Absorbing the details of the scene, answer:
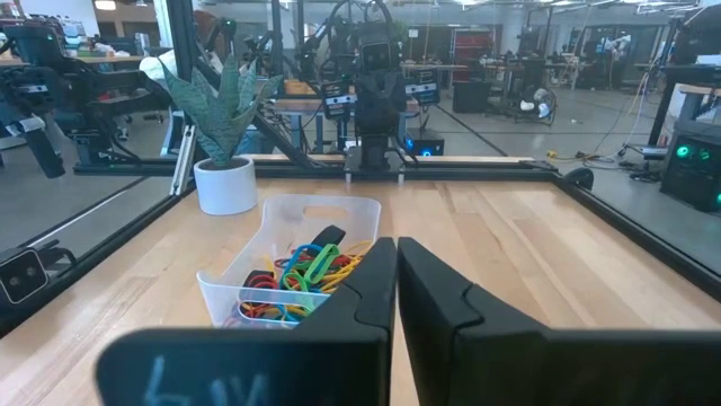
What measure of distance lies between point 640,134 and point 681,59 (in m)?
1.08

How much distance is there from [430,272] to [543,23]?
453.4 centimetres

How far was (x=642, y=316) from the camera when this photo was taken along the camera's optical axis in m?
0.37

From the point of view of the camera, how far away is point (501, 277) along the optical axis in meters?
0.43

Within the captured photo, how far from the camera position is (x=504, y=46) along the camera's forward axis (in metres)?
3.83

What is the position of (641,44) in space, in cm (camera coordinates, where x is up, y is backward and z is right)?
(162.6, -373.7, 292.8)

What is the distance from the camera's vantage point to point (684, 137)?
9.232 ft

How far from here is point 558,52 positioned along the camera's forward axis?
3838 mm

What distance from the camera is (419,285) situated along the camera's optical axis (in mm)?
81

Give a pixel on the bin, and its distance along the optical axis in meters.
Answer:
(295, 265), 0.383 meters

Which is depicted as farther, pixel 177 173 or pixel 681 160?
pixel 681 160

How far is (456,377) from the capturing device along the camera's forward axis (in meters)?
0.06

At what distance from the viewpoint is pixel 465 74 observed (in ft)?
12.89

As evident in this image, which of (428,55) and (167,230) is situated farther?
(428,55)

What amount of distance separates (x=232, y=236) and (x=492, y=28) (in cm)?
406.6

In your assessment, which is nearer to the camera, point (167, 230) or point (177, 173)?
point (167, 230)

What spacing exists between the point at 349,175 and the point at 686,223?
2.93 meters

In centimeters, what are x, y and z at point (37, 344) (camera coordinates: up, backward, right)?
(-12.8, -32.4, -28.8)
